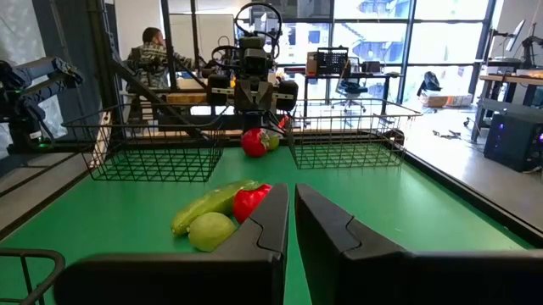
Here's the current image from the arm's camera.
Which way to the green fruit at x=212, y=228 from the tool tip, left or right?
Left
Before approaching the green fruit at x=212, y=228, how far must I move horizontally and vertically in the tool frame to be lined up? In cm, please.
8.7 cm to the left / 16.0 cm down
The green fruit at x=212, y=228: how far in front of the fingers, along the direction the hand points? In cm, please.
20.1 cm
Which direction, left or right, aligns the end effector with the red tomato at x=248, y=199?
Left
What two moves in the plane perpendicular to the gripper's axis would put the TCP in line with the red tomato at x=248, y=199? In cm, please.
4.3 cm to the left / 13.6 cm down
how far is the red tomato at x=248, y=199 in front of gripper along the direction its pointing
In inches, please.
9.2 in
